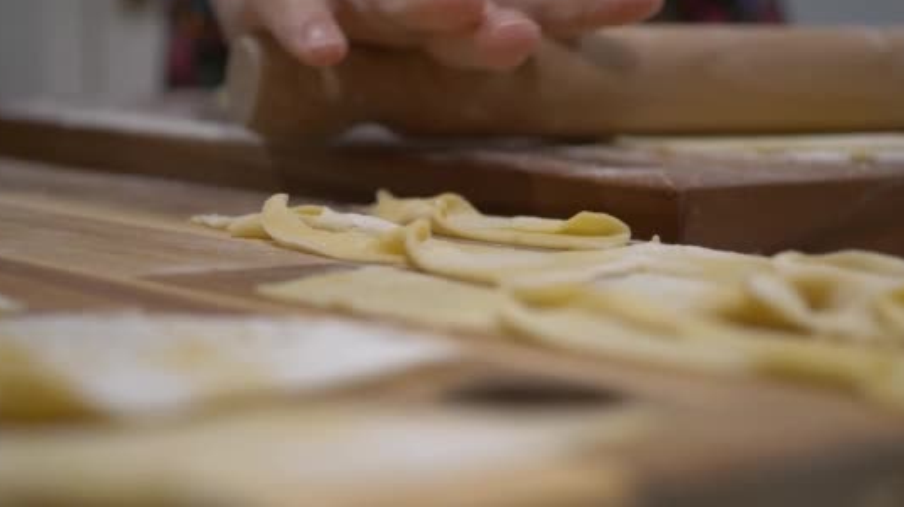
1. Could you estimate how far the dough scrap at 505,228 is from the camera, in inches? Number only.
27.4
